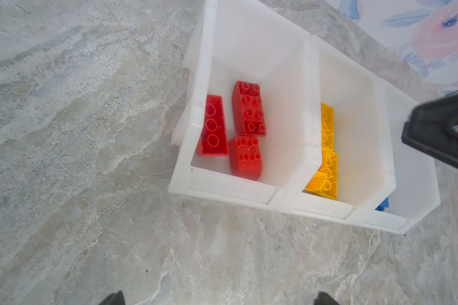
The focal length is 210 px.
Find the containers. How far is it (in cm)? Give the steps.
Pixel: (225, 189)
Edge pixels: (237, 203), (268, 8)
Span in the image = √((268 - 237)² + (203 - 8)²) = 197 px
Physical span ≈ 18.4 cm
Distance = focal length · physical span / span in the image = 210 · 18.4 / 197 = 19.6 cm
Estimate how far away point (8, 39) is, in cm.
18.4
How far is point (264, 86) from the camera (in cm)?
27.7
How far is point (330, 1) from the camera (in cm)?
43.8
